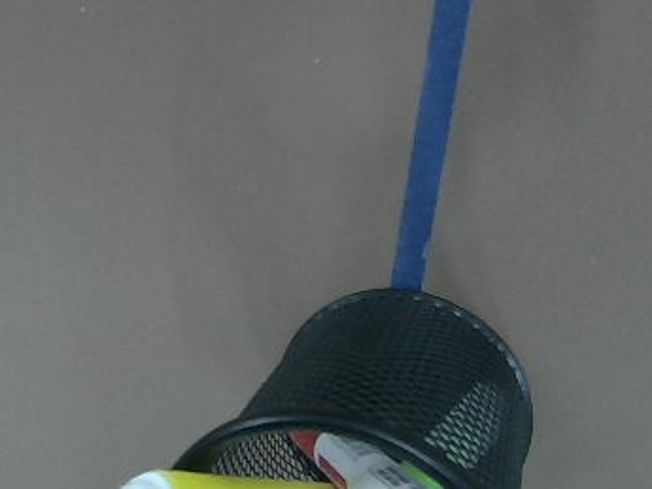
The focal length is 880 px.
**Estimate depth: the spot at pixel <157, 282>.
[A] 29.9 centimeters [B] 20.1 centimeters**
[A] 29.9 centimeters

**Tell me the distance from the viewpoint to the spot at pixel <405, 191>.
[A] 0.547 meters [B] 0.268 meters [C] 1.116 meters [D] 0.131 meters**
[B] 0.268 meters

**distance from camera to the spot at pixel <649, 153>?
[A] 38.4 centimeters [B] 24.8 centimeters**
[B] 24.8 centimeters

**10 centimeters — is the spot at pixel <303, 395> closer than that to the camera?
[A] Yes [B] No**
[B] No

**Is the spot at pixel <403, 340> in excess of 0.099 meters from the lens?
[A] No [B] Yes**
[B] Yes

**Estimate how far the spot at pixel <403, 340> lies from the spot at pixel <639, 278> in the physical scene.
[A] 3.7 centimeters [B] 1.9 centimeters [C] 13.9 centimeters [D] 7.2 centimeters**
[D] 7.2 centimeters

